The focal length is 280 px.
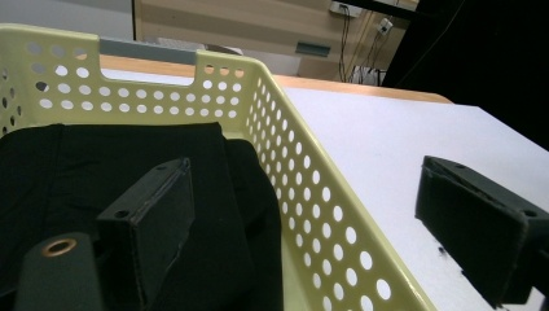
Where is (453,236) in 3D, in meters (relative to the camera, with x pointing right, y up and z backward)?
(0.052, -0.023, -0.081)

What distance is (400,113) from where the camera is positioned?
0.498 metres

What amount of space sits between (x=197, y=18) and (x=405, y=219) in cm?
131.9

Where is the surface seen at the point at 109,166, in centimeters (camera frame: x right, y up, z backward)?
(-11.5, -0.7, -19.4)

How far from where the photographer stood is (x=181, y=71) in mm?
454

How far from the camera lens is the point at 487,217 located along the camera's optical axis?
0.226 ft

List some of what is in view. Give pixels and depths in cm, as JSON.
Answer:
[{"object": "black cloth", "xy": [97, 169], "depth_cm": 18.9}, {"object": "basket wall", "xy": [311, 195], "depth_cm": 18.7}]

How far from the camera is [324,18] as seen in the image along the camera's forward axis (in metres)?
1.455

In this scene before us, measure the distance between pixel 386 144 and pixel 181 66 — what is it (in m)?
0.348

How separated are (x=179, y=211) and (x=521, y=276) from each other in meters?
0.089

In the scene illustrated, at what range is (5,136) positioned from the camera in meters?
0.188

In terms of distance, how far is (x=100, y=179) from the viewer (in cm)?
18.4

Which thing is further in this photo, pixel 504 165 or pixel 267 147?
pixel 504 165

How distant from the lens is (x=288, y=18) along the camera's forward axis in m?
1.404

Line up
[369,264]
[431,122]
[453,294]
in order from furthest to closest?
[431,122], [453,294], [369,264]

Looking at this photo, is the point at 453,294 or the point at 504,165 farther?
the point at 504,165

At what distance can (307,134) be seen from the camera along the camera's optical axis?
19.5 cm

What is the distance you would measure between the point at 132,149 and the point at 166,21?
126.0cm
